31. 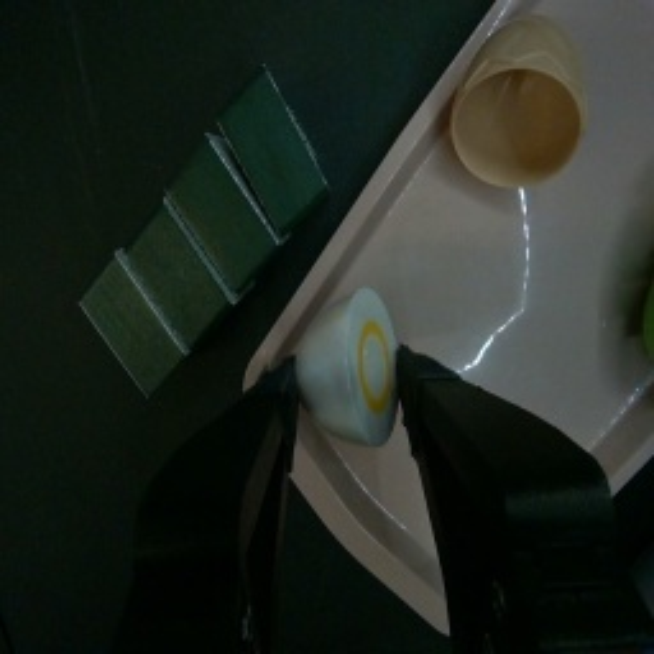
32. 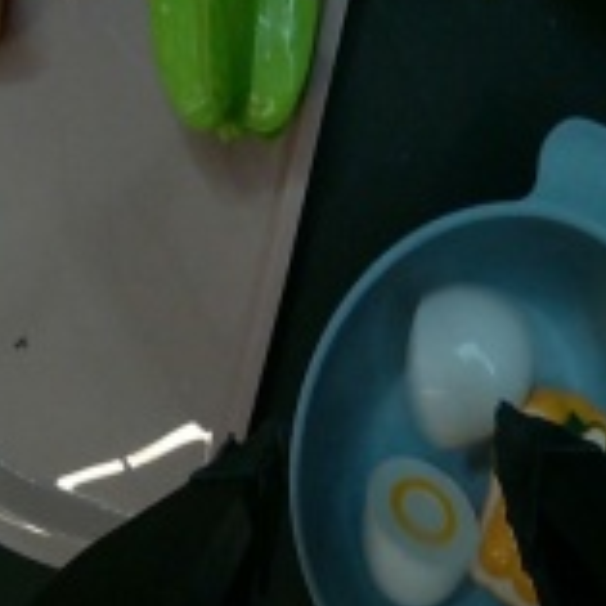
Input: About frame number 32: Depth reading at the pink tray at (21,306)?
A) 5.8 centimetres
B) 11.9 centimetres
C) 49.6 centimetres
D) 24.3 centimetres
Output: D) 24.3 centimetres
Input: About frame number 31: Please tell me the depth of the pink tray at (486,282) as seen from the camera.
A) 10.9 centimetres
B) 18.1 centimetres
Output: B) 18.1 centimetres
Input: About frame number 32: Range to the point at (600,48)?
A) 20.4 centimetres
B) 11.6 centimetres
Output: A) 20.4 centimetres
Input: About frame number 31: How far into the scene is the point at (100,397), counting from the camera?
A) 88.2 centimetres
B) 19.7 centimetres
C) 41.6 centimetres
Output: B) 19.7 centimetres
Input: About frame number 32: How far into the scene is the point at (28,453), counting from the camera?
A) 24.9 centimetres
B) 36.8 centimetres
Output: A) 24.9 centimetres
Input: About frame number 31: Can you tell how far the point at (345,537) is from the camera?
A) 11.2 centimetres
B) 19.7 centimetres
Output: B) 19.7 centimetres
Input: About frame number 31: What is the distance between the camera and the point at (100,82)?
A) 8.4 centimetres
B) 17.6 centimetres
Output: B) 17.6 centimetres
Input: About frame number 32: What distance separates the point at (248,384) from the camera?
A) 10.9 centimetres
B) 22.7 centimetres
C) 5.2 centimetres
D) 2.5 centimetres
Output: B) 22.7 centimetres
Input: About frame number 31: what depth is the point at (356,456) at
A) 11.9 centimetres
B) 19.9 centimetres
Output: B) 19.9 centimetres
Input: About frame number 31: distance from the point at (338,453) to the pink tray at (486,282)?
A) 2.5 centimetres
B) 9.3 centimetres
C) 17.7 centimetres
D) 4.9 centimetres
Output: B) 9.3 centimetres
